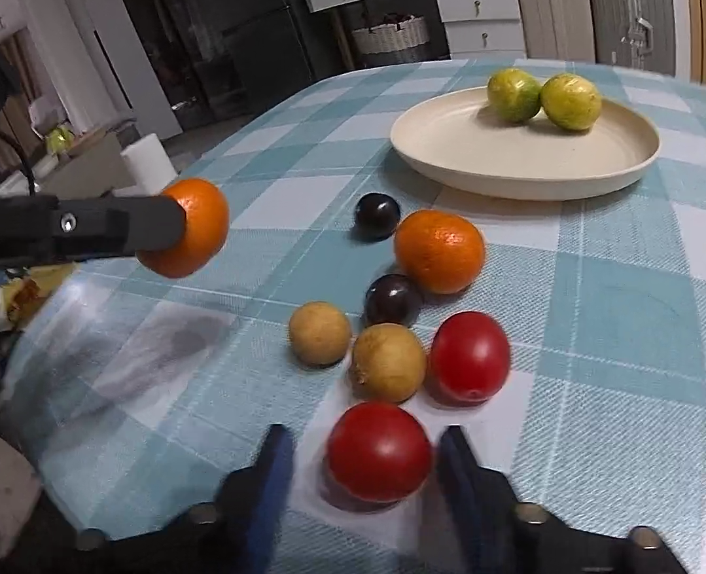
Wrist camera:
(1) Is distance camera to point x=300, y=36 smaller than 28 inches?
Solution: No.
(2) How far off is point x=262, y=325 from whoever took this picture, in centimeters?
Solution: 19.7 centimeters.
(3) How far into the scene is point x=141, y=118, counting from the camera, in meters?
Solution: 2.781 meters.
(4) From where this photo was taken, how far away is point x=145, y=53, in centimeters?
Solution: 227.3 centimeters.
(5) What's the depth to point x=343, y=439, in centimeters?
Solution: 10.7 centimeters.
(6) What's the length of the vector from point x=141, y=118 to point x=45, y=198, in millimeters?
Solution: 3446 millimeters.
